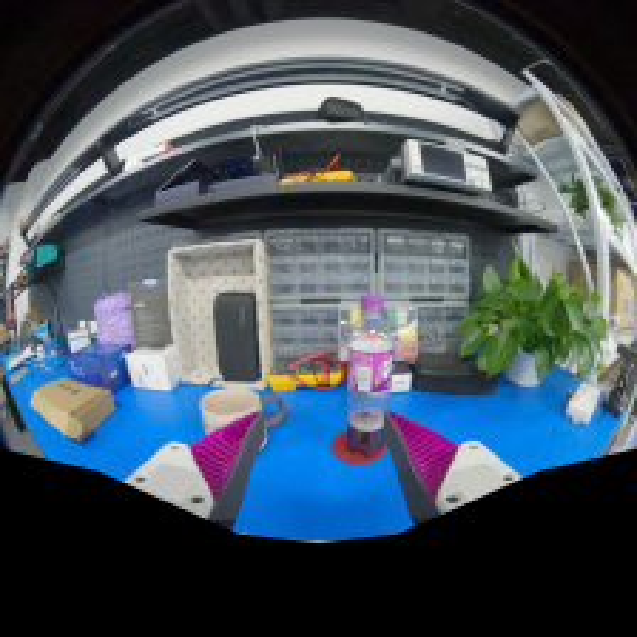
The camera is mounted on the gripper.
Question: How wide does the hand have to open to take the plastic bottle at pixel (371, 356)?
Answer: Probably around 0.055 metres.

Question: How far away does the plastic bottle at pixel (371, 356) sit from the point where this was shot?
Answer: Close to 0.294 metres.

